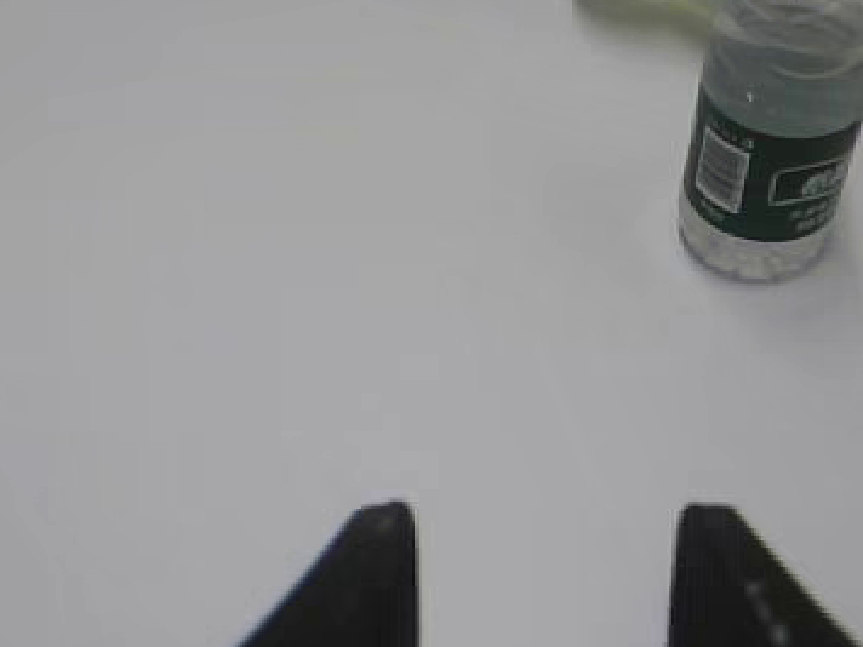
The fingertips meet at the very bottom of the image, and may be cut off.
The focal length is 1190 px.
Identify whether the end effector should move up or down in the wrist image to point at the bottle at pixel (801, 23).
up
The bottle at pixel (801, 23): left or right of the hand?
right
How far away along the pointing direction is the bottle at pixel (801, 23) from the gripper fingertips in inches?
about 11.0in
